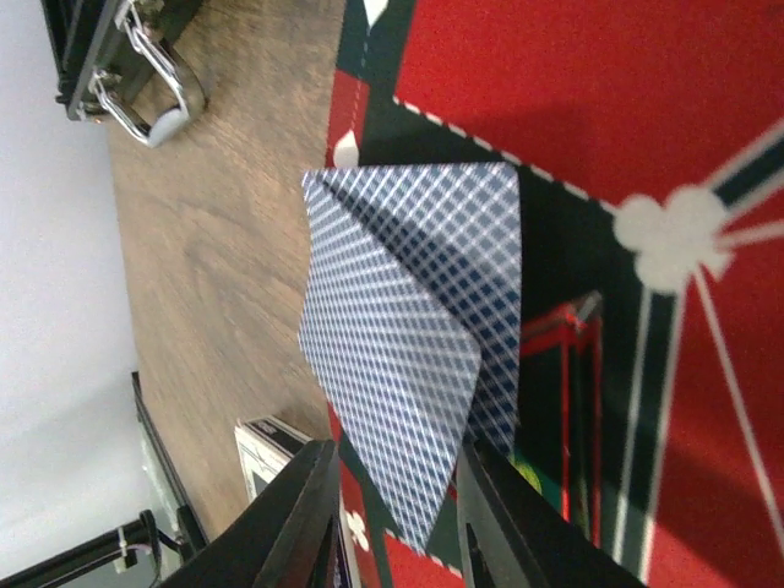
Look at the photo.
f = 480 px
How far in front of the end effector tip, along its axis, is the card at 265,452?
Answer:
Along the gripper's pointing direction, the card at 265,452 lies ahead of the fingertips by 0.076 m.
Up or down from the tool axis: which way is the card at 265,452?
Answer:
In the gripper's own frame, pointing straight at the card at 265,452 requires the gripper to move down.
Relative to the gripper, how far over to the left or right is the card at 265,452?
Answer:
To be in line with the card at 265,452, the fingertips should slide 0.053 m to the left.
